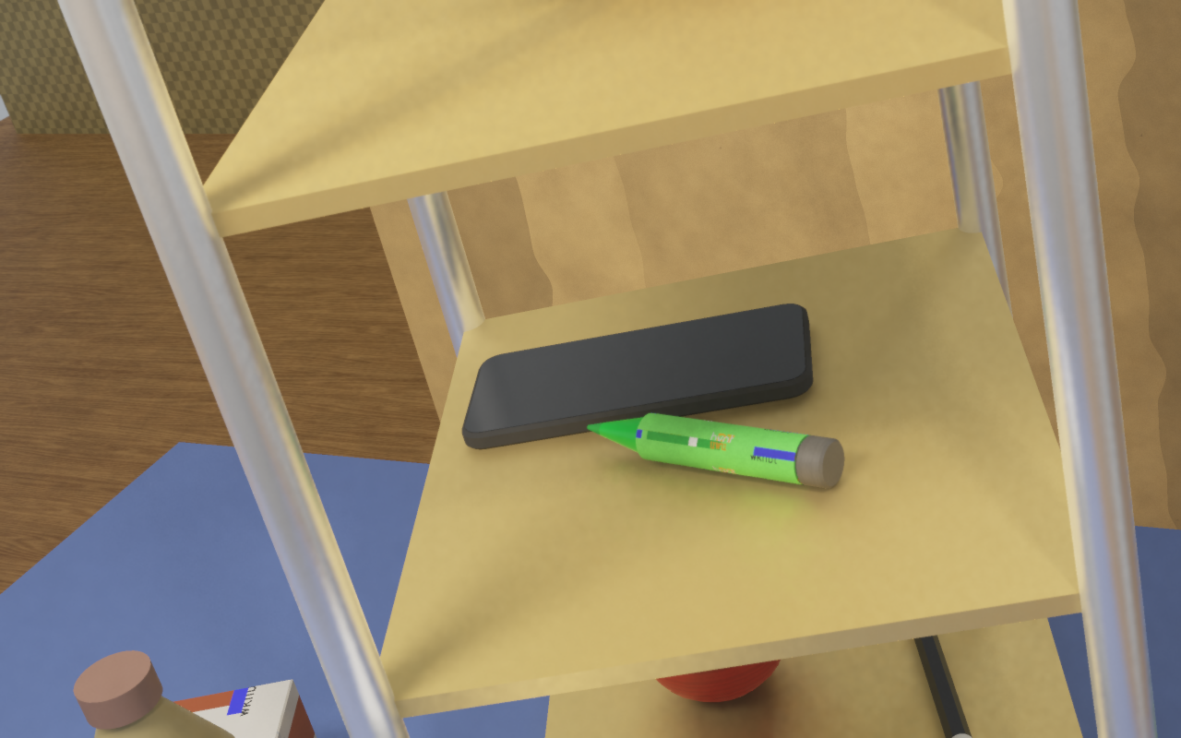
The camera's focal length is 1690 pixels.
The marker at x=730, y=448 — depth? Give it in meters. Answer: 0.624m
How far into the scene is the phone at x=641, y=375, counting from the camera? Give it in meters. Answer: 0.703m
How much distance lies between the phone at x=641, y=375 and the point at x=1139, y=508, point to point? Give it in meters. Answer: 0.618m
From where this photo was taken, how far away is the point at x=948, y=687? Give it in meters. Answer: 0.759m
If I'm looking through this camera, how far away is the point at x=60, y=652? Give it in meters. Answer: 0.996m
What is the true 3D distance from the marker at x=730, y=448 to the point at x=992, y=439? Give it in meters. Answer: 0.095m
Camera-to-point at x=907, y=108 range? Give it in meters. Answer: 1.115m
